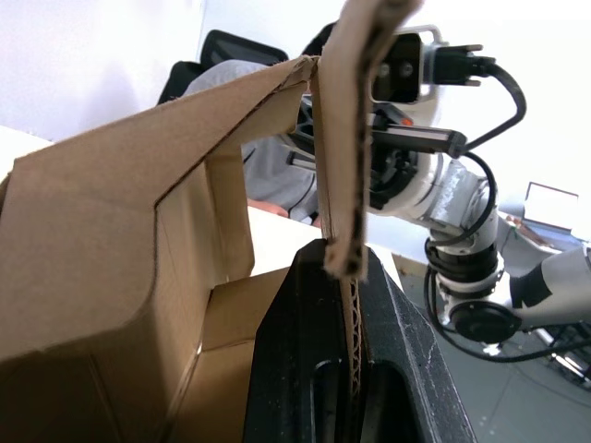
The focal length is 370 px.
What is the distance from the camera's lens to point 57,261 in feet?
0.24

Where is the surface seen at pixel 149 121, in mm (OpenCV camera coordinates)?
(-25, -17, 61)

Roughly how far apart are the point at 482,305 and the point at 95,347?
1.110 ft

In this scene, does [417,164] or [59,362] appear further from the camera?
[417,164]

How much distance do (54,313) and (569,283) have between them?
377mm

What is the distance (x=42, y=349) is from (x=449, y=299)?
348 millimetres

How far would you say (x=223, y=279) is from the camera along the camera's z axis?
19.1 cm

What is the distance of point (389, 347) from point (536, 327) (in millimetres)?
362

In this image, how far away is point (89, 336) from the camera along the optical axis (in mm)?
69

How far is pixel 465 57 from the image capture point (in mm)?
194

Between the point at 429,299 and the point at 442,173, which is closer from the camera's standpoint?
the point at 442,173

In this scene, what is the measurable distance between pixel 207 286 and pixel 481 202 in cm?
22.5

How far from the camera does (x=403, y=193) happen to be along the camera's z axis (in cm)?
23.1

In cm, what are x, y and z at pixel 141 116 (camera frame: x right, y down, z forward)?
(-2.7, -1.8, 6.2)

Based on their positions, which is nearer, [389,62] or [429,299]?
[389,62]

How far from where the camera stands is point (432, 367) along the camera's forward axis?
0.06 meters

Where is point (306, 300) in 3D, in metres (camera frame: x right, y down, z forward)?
(0.002, 0.015, 0.069)

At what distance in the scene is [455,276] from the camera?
324 millimetres

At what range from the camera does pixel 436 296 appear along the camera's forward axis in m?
0.37

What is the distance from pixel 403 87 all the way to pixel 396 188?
0.06 meters

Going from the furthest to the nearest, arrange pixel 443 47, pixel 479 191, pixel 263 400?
pixel 479 191 > pixel 443 47 > pixel 263 400

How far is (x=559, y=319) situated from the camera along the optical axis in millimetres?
323

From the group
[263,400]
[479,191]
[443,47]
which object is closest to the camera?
[263,400]
